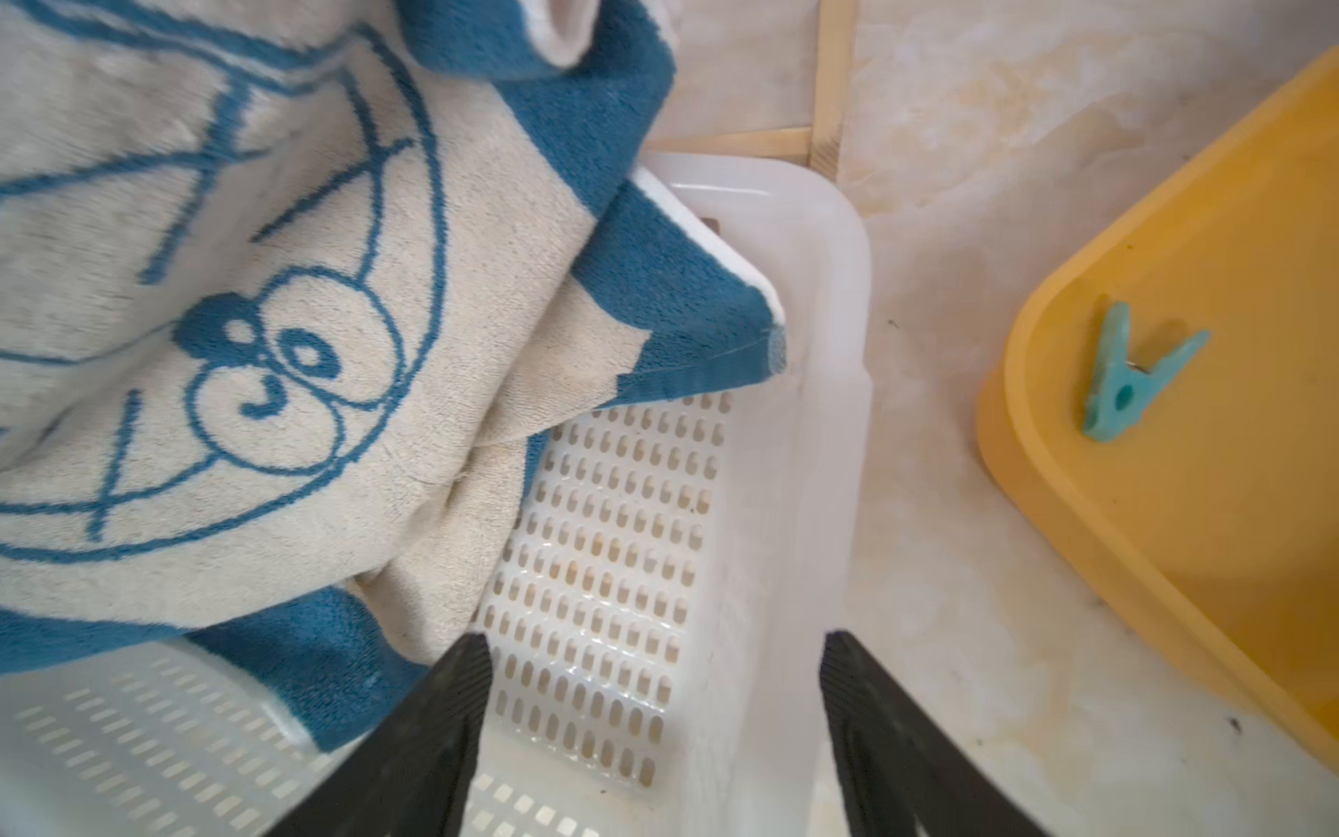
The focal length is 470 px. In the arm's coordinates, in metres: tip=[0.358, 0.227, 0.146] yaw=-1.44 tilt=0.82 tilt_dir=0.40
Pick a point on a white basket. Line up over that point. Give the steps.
White basket: at (662, 602)
Spot straight below the gripper: (732, 613)
Gap right in the picture: about -0.034 m
Gap up in the picture: about 0.003 m
Picture right, in the arm's axes = (cos(yaw), sin(yaw)) = (cos(-1.44), sin(-1.44)) = (0.130, -0.991)
Picture up, in the arm's axes = (-sin(yaw), cos(yaw)) = (0.991, 0.130)
Move = gap right * picture right + gap up * picture up = -0.034 * (0.130, -0.991) + 0.003 * (0.991, 0.130) = (-0.001, 0.034) m
Target = tip + move = (0.358, 0.227) + (-0.001, 0.034) = (0.357, 0.261) m
Length of the move = sqrt((-0.001)^2 + 0.034^2) = 0.034 m
Lined up already (within 0.02 m)? 0.034 >= 0.02, so no
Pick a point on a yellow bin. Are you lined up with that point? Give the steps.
Yellow bin: at (1192, 513)
Spot straight below the gripper: (732, 613)
Gap right in the picture: about 0.177 m
Gap up in the picture: about 0.040 m
Picture right, in the arm's axes = (cos(yaw), sin(yaw)) = (cos(-1.44), sin(-1.44)) = (0.130, -0.991)
Picture up, in the arm's axes = (-sin(yaw), cos(yaw)) = (0.991, 0.130)
Move = gap right * picture right + gap up * picture up = 0.177 * (0.130, -0.991) + 0.040 * (0.991, 0.130) = (0.063, -0.170) m
Target = tip + move = (0.358, 0.227) + (0.063, -0.170) = (0.421, 0.057) m
Length of the move = sqrt(0.063^2 + (-0.170)^2) = 0.181 m
Lined up (within 0.02 m)? 0.181 >= 0.02, so no
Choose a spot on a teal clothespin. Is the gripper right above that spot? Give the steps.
Teal clothespin: at (1127, 388)
Spot straight below the gripper: (732, 613)
Gap right in the picture: about 0.162 m
Gap up in the picture: about 0.085 m
Picture right, in the arm's axes = (cos(yaw), sin(yaw)) = (cos(-1.44), sin(-1.44)) = (0.130, -0.991)
Picture up, in the arm's axes = (-sin(yaw), cos(yaw)) = (0.991, 0.130)
Move = gap right * picture right + gap up * picture up = 0.162 * (0.130, -0.991) + 0.085 * (0.991, 0.130) = (0.105, -0.149) m
Target = tip + move = (0.358, 0.227) + (0.105, -0.149) = (0.463, 0.078) m
Length of the move = sqrt(0.105^2 + (-0.149)^2) = 0.182 m
Lined up (within 0.02 m)? 0.182 >= 0.02, so no
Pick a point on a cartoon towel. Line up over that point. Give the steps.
Cartoon towel: at (351, 254)
Spot straight below the gripper: (732, 613)
Gap right in the picture: about -0.085 m
Gap up in the picture: about 0.095 m
Picture right, in the arm's axes = (cos(yaw), sin(yaw)) = (cos(-1.44), sin(-1.44)) = (0.130, -0.991)
Picture up, in the arm's axes = (-sin(yaw), cos(yaw)) = (0.991, 0.130)
Move = gap right * picture right + gap up * picture up = -0.085 * (0.130, -0.991) + 0.095 * (0.991, 0.130) = (0.083, 0.097) m
Target = tip + move = (0.358, 0.227) + (0.083, 0.097) = (0.441, 0.324) m
Length of the move = sqrt(0.083^2 + 0.097^2) = 0.128 m
Lined up already (within 0.02 m)? 0.128 >= 0.02, so no
